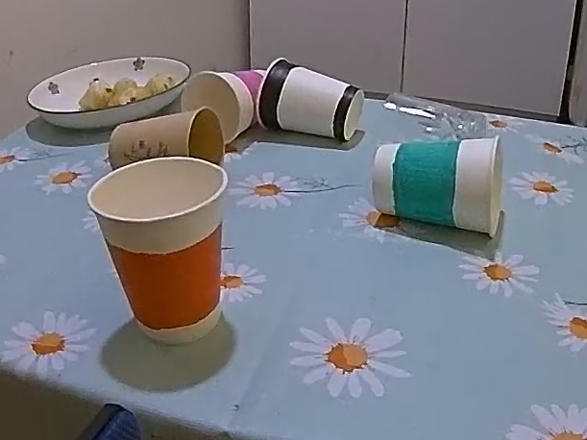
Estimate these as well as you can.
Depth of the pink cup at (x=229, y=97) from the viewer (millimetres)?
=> 542 millimetres
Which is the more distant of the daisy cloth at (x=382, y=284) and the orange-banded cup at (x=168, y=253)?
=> the daisy cloth
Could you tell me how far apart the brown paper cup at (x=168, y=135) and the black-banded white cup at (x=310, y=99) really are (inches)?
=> 6.3 inches
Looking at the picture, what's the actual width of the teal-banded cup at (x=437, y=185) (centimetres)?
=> 6.5 centimetres
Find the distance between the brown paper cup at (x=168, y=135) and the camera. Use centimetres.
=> 45.7 centimetres
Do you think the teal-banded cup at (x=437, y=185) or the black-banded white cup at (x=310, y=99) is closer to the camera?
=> the teal-banded cup
